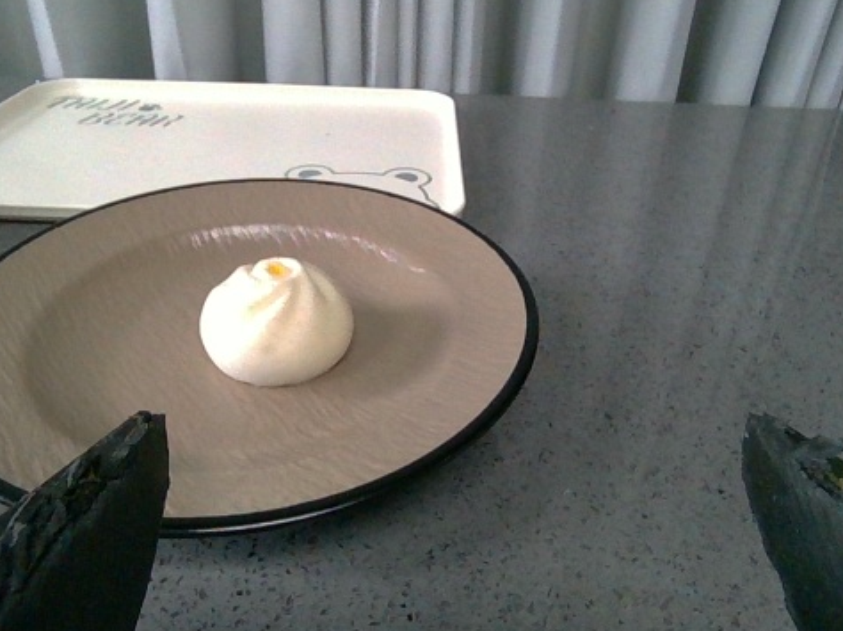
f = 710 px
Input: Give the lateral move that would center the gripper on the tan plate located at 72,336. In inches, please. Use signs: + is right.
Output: -5.2
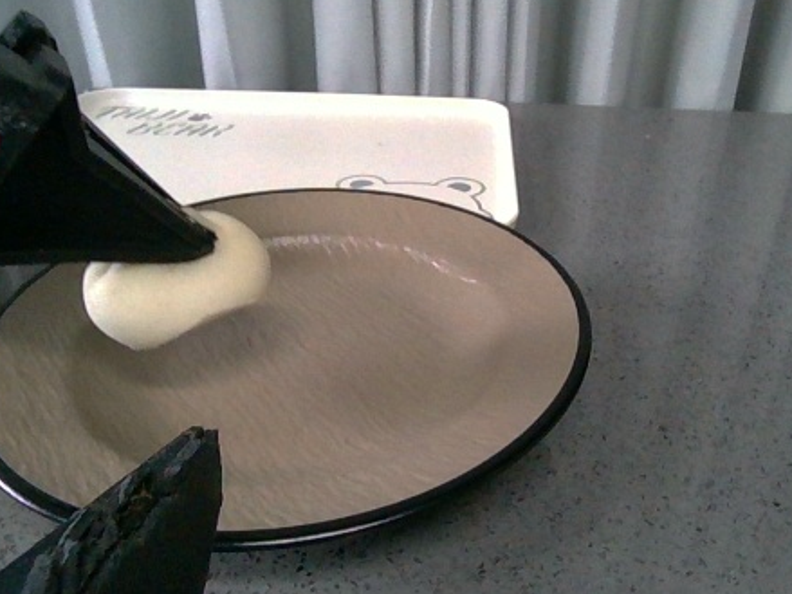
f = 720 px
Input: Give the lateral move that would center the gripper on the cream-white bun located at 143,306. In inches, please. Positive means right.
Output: -4.3
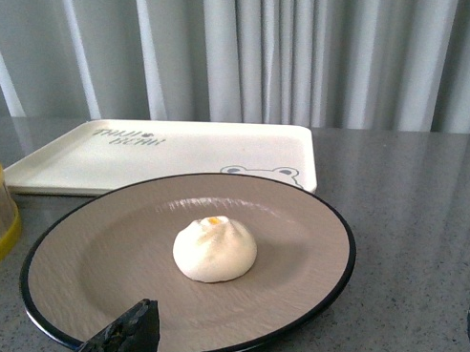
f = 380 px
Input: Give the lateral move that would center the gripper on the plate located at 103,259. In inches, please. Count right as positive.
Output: -5.3
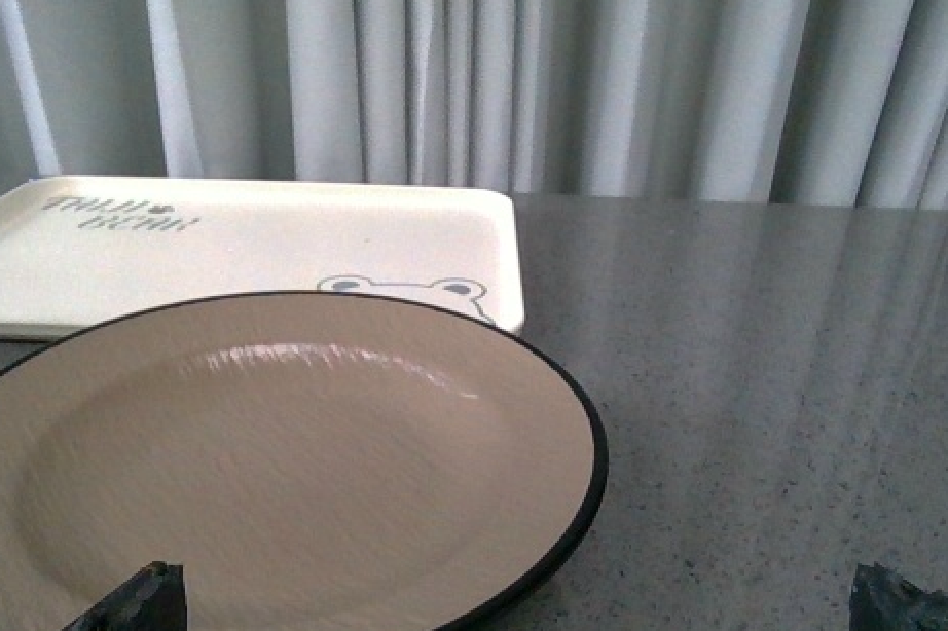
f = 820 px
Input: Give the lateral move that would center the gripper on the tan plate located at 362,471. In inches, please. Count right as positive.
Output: -1.4
